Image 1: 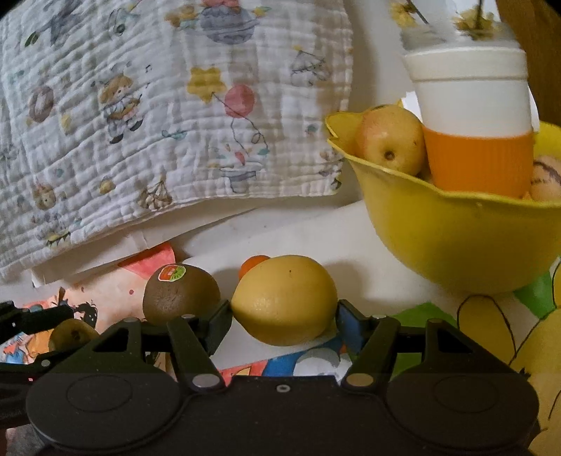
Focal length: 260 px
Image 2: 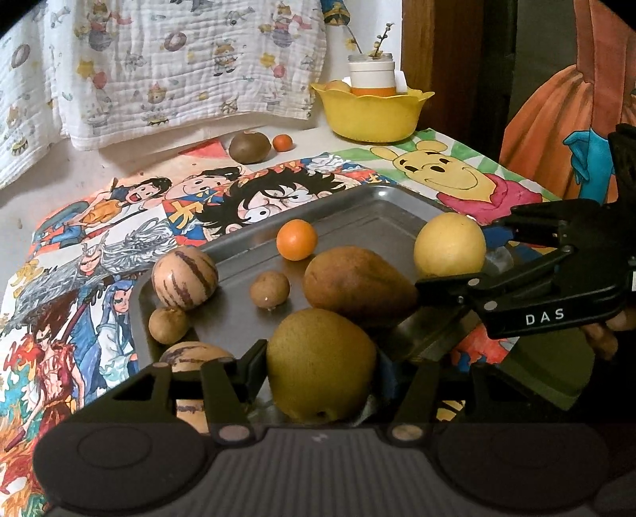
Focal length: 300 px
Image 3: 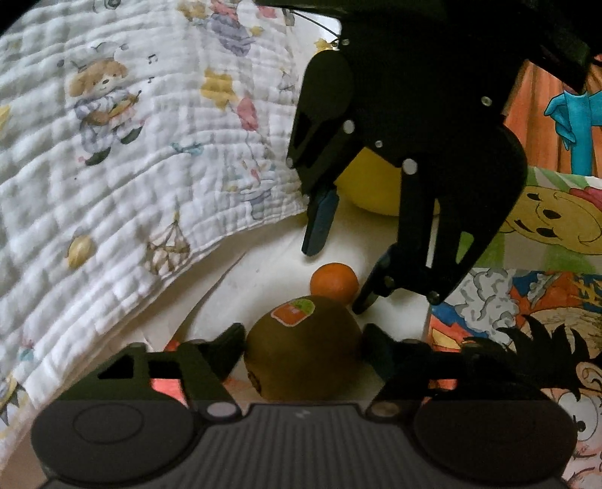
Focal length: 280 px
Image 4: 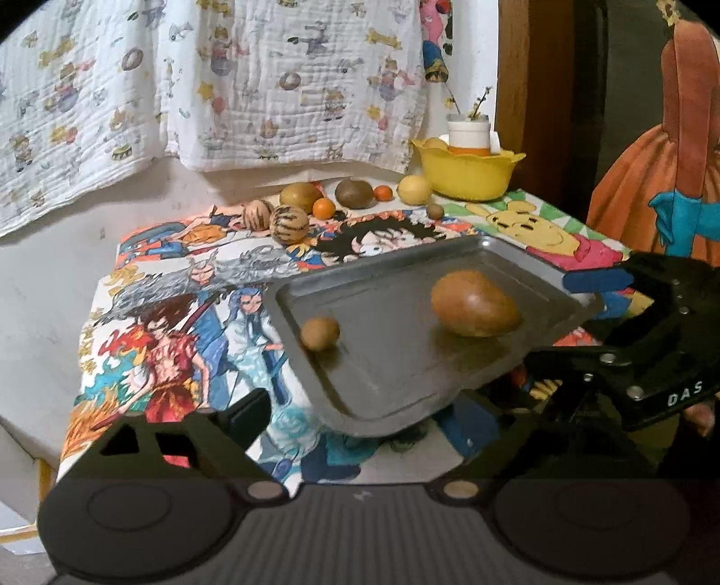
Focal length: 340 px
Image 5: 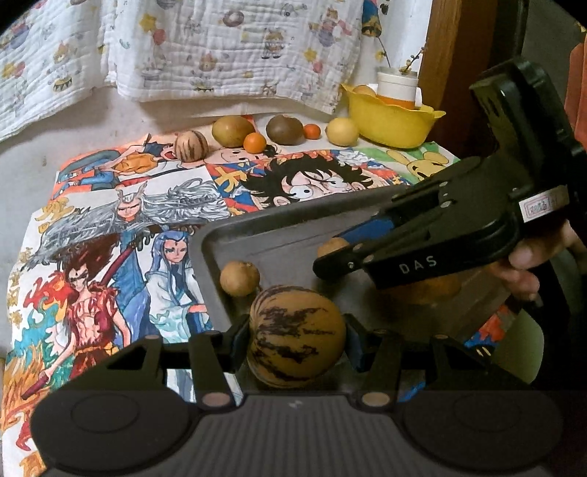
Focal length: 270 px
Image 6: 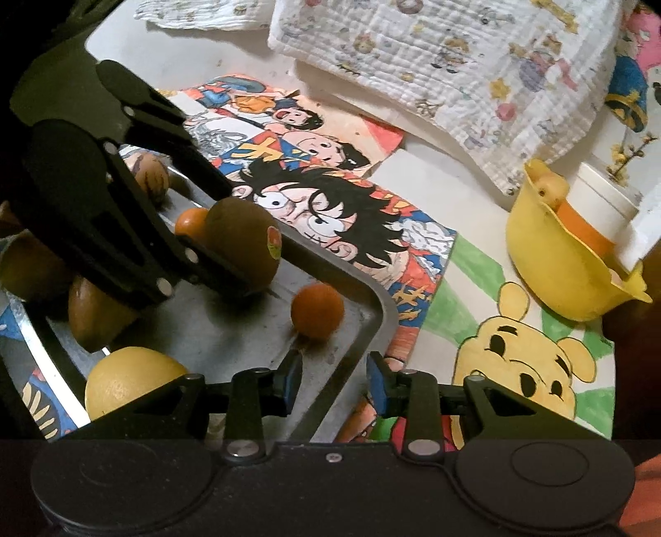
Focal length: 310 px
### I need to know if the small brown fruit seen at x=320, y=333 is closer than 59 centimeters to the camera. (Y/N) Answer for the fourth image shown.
Y

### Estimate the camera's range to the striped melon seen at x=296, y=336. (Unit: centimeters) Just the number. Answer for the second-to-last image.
11.2

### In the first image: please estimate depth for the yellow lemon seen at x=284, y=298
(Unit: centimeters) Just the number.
11.7

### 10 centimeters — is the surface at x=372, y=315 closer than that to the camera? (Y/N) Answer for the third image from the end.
N

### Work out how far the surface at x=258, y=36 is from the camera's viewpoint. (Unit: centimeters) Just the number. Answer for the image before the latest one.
35.3

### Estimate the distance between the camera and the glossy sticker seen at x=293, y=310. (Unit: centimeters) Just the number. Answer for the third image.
13.7

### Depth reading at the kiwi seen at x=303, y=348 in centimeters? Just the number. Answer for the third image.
12.3

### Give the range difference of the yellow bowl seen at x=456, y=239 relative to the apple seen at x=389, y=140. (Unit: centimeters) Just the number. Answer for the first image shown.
-4.7

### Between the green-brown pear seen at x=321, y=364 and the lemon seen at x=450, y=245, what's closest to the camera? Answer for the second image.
green-brown pear

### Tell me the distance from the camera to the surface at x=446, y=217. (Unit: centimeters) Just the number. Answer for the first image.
10.0

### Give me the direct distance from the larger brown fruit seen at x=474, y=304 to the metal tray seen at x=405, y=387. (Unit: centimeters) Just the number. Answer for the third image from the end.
8.0

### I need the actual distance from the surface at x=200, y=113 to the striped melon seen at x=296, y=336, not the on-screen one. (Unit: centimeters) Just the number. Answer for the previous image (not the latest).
44.1

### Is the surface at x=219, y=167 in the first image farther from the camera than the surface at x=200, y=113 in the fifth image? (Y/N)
N

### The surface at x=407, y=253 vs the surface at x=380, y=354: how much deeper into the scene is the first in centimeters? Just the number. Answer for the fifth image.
4.3

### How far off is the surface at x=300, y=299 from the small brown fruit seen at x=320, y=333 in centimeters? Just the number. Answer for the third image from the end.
8.8

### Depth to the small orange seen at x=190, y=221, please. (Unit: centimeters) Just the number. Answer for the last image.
20.1

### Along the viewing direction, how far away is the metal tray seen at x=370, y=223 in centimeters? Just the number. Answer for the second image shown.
29.5

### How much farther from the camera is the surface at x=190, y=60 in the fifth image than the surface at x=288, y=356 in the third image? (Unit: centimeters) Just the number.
20.2

